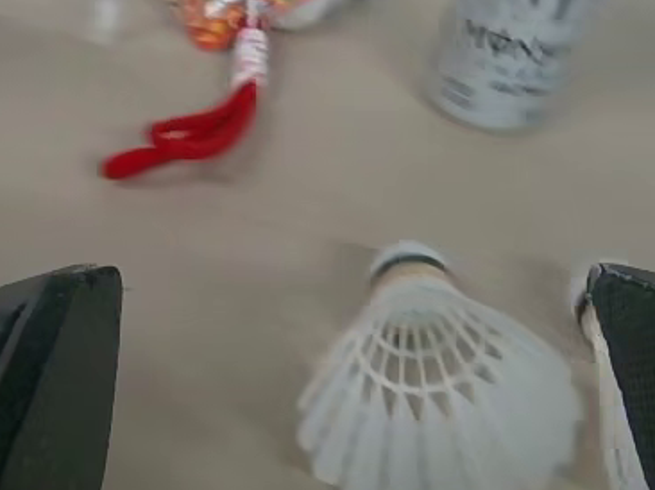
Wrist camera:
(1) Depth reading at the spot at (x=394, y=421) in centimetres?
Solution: 19.6
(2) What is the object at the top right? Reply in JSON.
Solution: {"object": "drink can"}
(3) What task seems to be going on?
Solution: Probably picking up a shuttlecock
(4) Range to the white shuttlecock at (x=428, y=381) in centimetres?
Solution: 20.9
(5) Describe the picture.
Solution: A gripper is over a beige surface with a white shuttlecock, part of what looks like another one, a printed can and a red cord loop on a shiny orange item.
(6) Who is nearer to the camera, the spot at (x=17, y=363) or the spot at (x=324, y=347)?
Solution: spot at (x=17, y=363)
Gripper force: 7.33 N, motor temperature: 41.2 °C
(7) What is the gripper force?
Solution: 7.33 N
